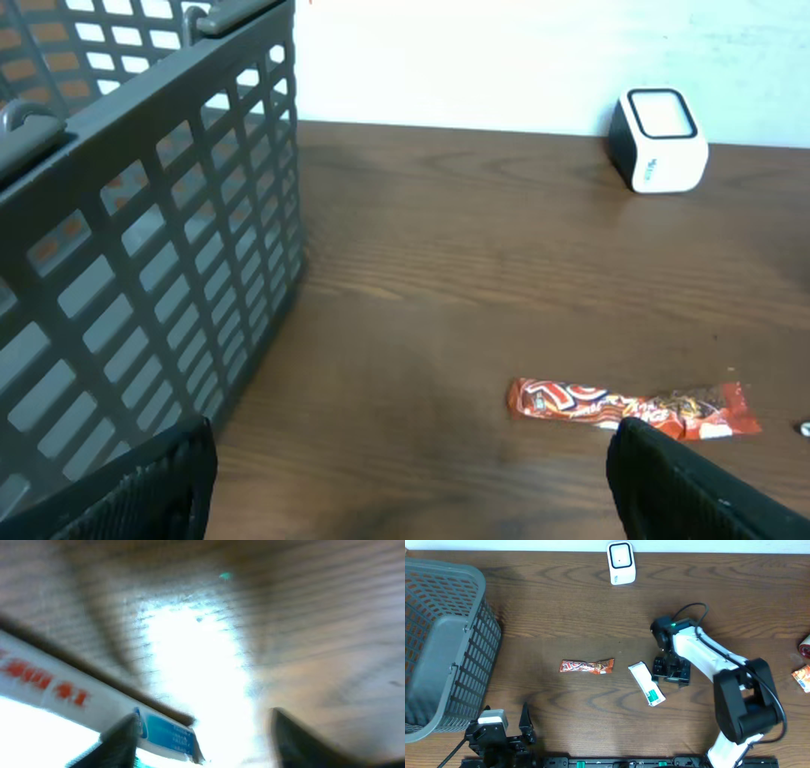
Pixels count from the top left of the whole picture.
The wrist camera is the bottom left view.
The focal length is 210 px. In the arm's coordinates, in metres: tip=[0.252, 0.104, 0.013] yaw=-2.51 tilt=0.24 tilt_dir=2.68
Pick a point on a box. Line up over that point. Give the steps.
Box: at (63, 692)
Spot straight below the gripper: (195, 687)
Offset right in the image ≈ -0.055 m
Offset up in the image ≈ 0.023 m (measured in the arm's xy plane; from this camera angle, the point appears below the landing spot)
Image right, in the arm's axes = (cos(yaw), sin(yaw)) = (cos(-2.51), sin(-2.51)) = (-0.807, -0.590)
Image up, in the arm's axes = (-sin(yaw), cos(yaw)) = (0.590, -0.807)
Move = offset right × image right + offset up × image up = -0.055 × (-0.807, -0.590) + 0.023 × (0.590, -0.807) = (0.058, 0.014) m
Target = tip + move = (0.252, 0.104) + (0.058, 0.014) = (0.310, 0.118) m
Length of the move = √(0.058² + 0.014²) = 0.060 m
Lined up already (within 0.02 m)? 0.060 ≥ 0.02, so no
